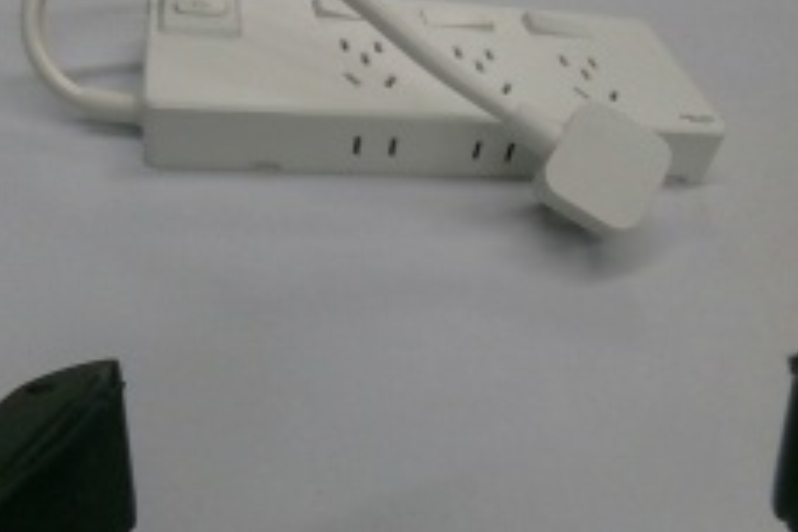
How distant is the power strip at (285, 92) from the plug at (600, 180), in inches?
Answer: It's about 4.2 in.
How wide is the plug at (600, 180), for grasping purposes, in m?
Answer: Just about 0.035 m.
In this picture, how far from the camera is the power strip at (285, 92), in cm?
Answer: 25.5 cm from the camera.
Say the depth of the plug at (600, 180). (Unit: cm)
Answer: That's 24.2 cm.
